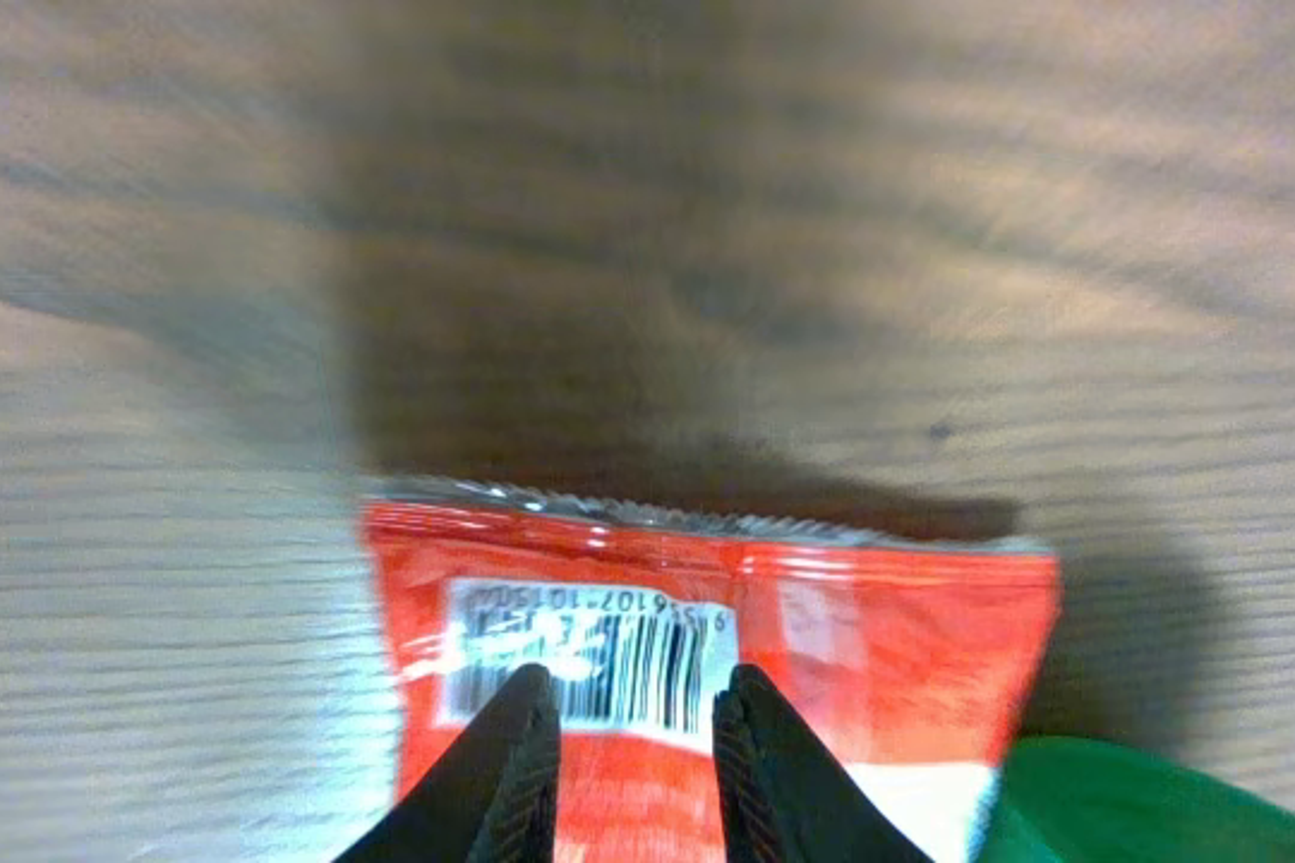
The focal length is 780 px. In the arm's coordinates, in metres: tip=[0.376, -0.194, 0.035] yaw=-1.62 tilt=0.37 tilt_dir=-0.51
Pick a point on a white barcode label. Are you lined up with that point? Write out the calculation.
White barcode label: at (636, 650)
Going straight down, the gripper lands at: (603, 654)
Offset right in the picture ≈ 0.005 m
Offset up in the picture ≈ 0.000 m
Picture right, in the arm's axes = (cos(yaw), sin(yaw)) = (cos(-1.62), sin(-1.62)) = (-0.049, -0.999)
Picture up, in the arm's axes = (-sin(yaw), cos(yaw)) = (0.999, -0.049)
Move = offset right × picture right + offset up × picture up = 0.005 × (-0.049, -0.999) + 0.000 × (0.999, -0.049) = (0.000, -0.005) m
New position = tip + move = (0.376, -0.194) + (0.000, -0.005) = (0.376, -0.199) m
Length of the move = √(0.000² + (-0.005)²) = 0.005 m
Lined up (within 0.02 m)? 0.005 < 0.02, so yes
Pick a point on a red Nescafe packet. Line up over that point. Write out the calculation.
Red Nescafe packet: at (636, 595)
Going straight down, the gripper lands at: (603, 654)
Offset right in the picture ≈ 0.006 m
Offset up in the picture ≈ 0.008 m
Picture right, in the arm's axes = (cos(yaw), sin(yaw)) = (cos(-1.62), sin(-1.62)) = (-0.049, -0.999)
Picture up, in the arm's axes = (-sin(yaw), cos(yaw)) = (0.999, -0.049)
Move = offset right × picture right + offset up × picture up = 0.006 × (-0.049, -0.999) + 0.008 × (0.999, -0.049) = (0.008, -0.006) m
New position = tip + move = (0.376, -0.194) + (0.008, -0.006) = (0.384, -0.200) m
Length of the move = √(0.008² + (-0.006)²) = 0.010 m
Already lined up (within 0.02 m)? 0.010 < 0.02, so yes
